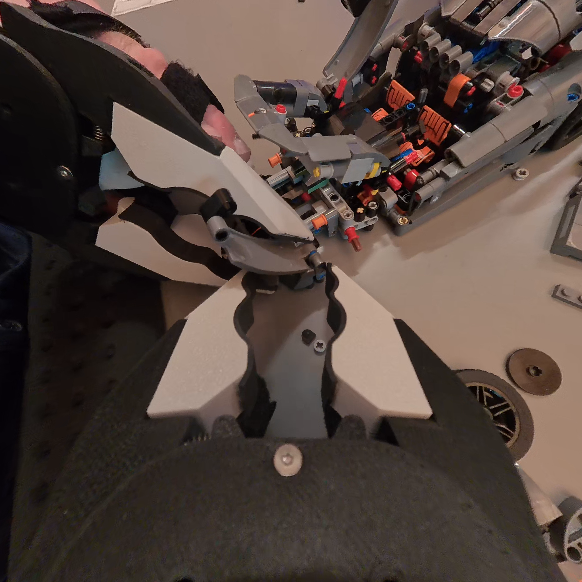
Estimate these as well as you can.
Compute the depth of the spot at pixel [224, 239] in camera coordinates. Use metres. 0.103 m.
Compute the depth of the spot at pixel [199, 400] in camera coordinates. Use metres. 0.064 m.
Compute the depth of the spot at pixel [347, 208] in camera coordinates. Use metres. 0.149 m.
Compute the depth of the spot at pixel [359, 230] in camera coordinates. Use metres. 0.178 m.
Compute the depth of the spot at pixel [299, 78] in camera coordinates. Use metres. 0.240 m.
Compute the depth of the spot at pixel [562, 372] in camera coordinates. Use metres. 0.131 m.
